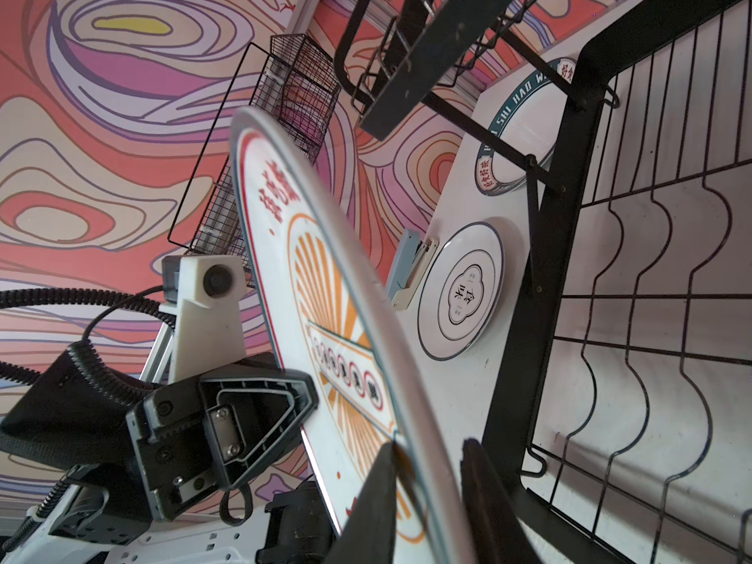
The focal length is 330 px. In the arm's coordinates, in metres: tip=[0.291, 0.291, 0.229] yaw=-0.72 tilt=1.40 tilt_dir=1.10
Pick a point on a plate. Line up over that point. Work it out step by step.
Plate: pixel (461, 290)
Spot straight below the gripper: (725, 533)
Gap right in the picture ≈ -0.188 m
Gap up in the picture ≈ 0.316 m
Picture right, in the arm's axes = (cos(yaw), sin(yaw)) = (cos(-0.72), sin(-0.72)) = (0.752, -0.659)
Picture up, in the arm's axes = (-sin(yaw), cos(yaw)) = (0.659, 0.752)
Move = gap right · picture right + gap up · picture up = -0.188 · (0.752, -0.659) + 0.316 · (0.659, 0.752) = (0.067, 0.362) m
New position = tip + move = (0.291, 0.291) + (0.067, 0.362) = (0.358, 0.653) m
Length of the move = √(0.067² + 0.362²) = 0.368 m
Lined up to begin with (within 0.02 m)? 0.368 ≥ 0.02, so no
